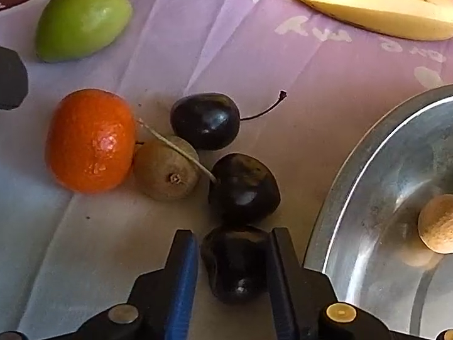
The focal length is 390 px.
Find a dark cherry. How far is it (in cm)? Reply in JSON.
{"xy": [231, 251], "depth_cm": 12.6}
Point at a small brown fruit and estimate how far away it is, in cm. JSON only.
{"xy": [444, 219], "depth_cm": 13.9}
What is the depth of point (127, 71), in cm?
18.0
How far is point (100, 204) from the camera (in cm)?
14.7
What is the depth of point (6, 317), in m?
0.117
